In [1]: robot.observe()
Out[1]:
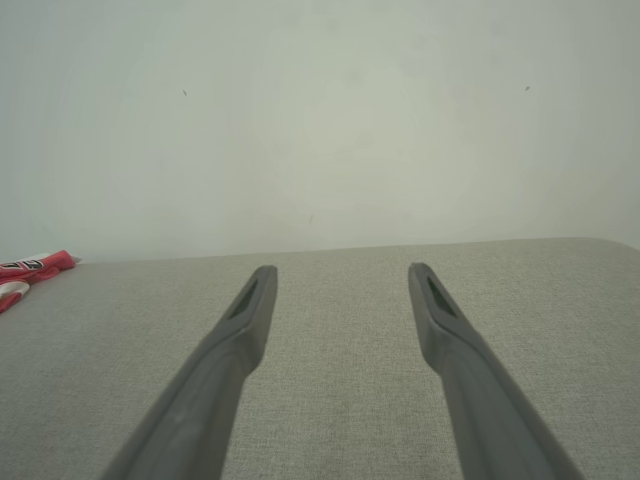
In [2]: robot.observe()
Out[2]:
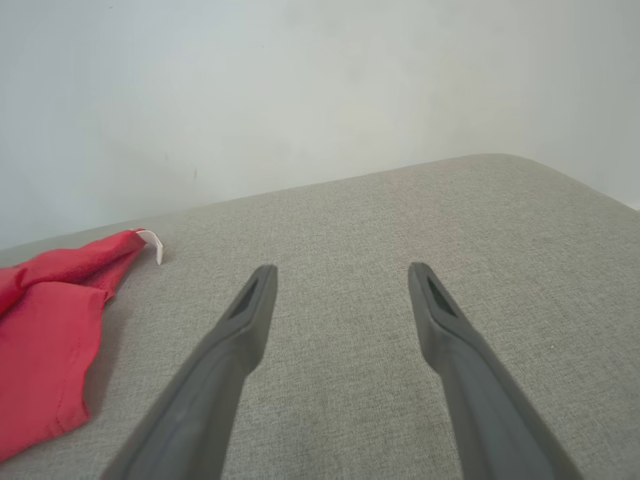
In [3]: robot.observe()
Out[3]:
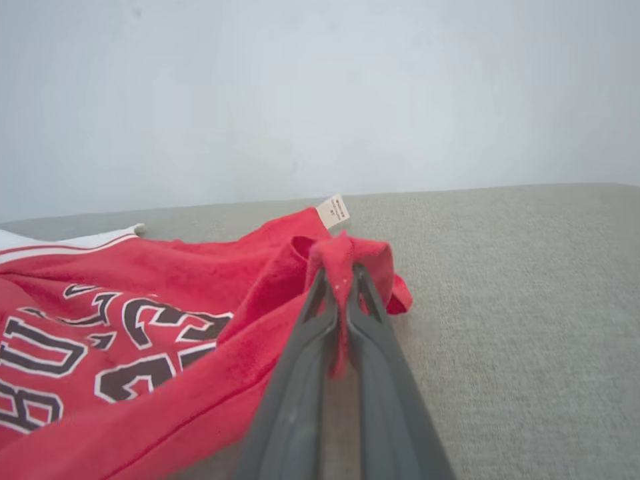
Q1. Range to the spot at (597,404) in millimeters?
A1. 142 mm

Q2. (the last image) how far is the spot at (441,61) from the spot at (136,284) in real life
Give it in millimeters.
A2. 481 mm

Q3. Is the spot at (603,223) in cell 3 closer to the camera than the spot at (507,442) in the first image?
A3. no

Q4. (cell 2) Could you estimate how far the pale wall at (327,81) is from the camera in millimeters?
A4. 534 mm

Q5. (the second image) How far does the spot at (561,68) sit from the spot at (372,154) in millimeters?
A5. 359 mm

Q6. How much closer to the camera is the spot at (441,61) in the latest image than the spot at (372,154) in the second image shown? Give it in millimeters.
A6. 121 mm

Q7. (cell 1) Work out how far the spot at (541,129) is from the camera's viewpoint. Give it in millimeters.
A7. 523 mm

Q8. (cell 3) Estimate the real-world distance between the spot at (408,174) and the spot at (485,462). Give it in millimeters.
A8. 480 mm

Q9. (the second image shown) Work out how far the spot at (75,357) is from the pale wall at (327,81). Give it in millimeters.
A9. 491 mm

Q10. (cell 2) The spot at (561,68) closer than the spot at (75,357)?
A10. no

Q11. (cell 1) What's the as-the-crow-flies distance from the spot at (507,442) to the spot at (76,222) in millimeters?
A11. 903 mm

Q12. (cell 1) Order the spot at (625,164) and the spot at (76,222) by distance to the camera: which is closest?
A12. the spot at (625,164)

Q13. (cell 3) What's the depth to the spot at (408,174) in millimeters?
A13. 555 mm

